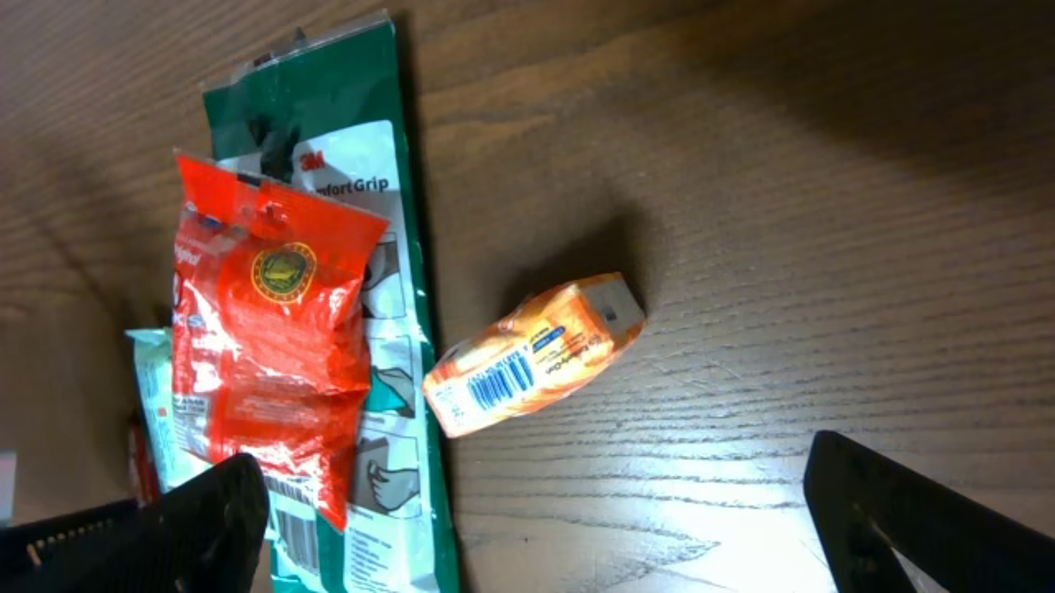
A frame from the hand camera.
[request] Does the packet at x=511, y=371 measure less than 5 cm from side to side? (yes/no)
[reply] Yes.
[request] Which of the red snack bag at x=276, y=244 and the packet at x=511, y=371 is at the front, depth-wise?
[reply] packet
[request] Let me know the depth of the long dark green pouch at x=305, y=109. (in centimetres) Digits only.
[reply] 25.4
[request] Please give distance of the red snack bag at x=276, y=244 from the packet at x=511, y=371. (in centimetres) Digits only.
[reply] 11.9
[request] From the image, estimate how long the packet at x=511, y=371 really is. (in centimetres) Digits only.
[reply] 8.2
